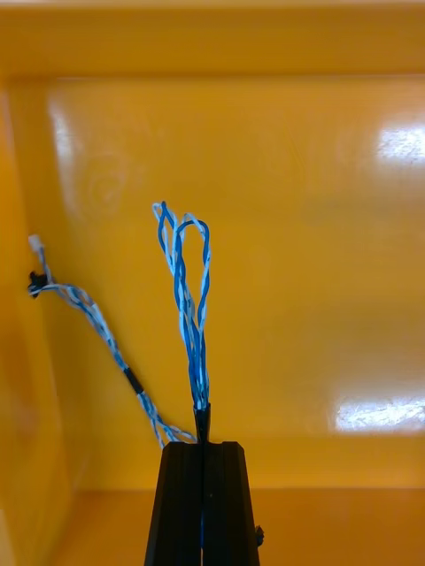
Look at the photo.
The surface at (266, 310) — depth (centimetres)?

20.6 cm

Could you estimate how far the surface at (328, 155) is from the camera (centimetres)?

18.0 cm

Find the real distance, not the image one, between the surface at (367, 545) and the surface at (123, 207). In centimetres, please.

25.5 cm

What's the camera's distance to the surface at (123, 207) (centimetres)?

18.7 cm

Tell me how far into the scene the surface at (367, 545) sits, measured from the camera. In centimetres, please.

21.8 cm

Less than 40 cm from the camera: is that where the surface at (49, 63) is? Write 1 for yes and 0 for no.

1

